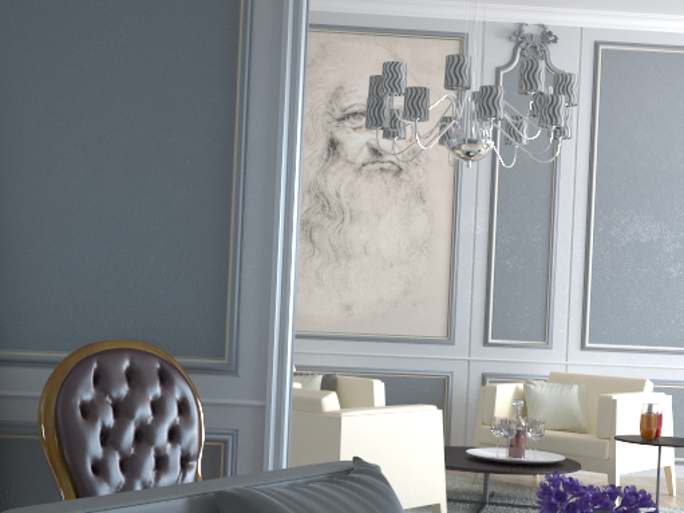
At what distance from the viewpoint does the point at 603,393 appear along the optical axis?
657 cm

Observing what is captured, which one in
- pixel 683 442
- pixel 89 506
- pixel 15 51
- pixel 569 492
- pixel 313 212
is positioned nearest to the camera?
pixel 89 506

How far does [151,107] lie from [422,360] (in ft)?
13.2

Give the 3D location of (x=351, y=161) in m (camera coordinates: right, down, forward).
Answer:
(0.05, -0.56, 7.02)

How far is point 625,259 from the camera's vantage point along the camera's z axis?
7187mm

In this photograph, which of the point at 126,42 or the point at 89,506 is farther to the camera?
the point at 126,42

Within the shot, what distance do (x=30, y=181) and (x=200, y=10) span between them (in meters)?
0.67

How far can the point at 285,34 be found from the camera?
3319mm

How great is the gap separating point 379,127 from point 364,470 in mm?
3868

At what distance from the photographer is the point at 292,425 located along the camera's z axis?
14.6ft

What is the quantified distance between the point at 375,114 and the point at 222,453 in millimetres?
2686

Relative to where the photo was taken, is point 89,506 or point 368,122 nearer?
point 89,506

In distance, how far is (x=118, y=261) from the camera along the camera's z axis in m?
3.25

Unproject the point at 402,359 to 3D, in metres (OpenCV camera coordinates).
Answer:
(0.35, 0.61, 7.01)

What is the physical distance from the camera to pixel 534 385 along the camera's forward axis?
260 inches

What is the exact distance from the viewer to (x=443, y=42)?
7106 mm

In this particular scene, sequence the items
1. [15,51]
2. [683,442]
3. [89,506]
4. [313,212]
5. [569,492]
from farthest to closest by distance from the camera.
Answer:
[313,212], [683,442], [15,51], [569,492], [89,506]

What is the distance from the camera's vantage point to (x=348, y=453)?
4335 millimetres

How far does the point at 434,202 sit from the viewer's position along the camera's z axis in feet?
23.2

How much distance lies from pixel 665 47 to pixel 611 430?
8.35 feet

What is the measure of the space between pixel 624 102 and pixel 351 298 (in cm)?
201

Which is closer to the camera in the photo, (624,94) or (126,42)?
(126,42)

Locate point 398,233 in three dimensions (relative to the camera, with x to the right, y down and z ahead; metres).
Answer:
(0.33, -0.13, 7.04)
